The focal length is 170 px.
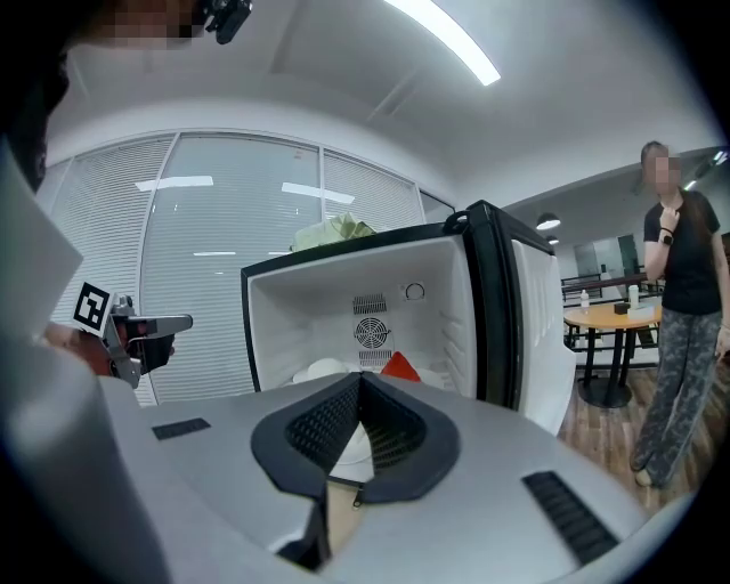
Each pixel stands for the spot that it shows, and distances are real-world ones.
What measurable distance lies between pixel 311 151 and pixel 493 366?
165.9 cm

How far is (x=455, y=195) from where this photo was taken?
2.29m

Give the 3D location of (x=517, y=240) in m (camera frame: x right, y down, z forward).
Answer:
(0.186, -0.063, 0.165)

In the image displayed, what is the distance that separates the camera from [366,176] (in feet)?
4.62

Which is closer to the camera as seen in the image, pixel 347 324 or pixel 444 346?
pixel 444 346

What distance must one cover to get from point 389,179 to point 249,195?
1.31 metres

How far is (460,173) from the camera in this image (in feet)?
7.20

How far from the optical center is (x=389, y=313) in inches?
17.32

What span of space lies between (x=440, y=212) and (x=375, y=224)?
4.275 ft

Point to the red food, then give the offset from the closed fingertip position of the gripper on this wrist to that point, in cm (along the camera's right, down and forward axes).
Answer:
(399,367), offset (6.8, 8.0, 17.7)

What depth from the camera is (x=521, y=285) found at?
0.513 feet

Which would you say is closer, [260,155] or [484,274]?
[484,274]

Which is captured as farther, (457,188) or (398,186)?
(457,188)

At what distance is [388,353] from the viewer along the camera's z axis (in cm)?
43.5

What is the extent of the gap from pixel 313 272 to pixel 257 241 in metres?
0.84

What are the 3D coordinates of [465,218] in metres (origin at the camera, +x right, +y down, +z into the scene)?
(0.132, -0.096, 0.197)

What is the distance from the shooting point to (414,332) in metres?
0.42

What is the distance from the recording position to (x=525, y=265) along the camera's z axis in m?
0.16
